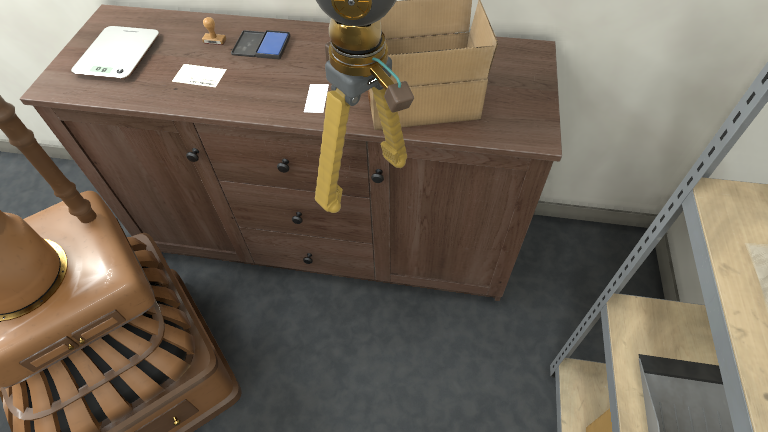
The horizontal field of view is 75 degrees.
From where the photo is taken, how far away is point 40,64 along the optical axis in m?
1.872

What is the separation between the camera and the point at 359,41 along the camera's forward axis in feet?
1.768

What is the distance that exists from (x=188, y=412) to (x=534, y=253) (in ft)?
4.393

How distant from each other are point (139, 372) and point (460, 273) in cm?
100.7

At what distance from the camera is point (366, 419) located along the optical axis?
1.625 m

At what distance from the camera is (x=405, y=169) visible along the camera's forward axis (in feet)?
4.392

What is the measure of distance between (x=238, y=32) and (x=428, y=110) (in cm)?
67.1

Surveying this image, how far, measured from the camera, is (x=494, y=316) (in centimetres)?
182.8

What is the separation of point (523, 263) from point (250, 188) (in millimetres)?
1075

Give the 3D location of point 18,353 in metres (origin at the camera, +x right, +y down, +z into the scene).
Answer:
(-0.768, 0.289, 1.061)

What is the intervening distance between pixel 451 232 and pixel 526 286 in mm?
534

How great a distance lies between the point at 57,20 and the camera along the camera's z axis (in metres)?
1.692

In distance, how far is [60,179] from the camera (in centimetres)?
110.9

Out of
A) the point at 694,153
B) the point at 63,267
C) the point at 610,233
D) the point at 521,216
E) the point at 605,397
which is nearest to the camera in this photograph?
the point at 63,267

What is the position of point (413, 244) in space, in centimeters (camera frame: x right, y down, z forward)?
(9.5, 9.2, 162.5)

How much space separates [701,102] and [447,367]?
3.809ft

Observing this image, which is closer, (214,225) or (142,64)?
(142,64)

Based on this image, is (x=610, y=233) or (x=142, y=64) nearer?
(x=142, y=64)

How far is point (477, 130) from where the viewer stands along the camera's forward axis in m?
1.235

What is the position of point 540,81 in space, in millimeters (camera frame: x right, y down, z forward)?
(415, -357, 1338)

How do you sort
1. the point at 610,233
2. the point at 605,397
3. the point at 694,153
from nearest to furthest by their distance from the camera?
1. the point at 605,397
2. the point at 694,153
3. the point at 610,233

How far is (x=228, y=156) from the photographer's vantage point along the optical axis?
1.403m

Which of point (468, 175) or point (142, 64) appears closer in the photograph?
point (468, 175)
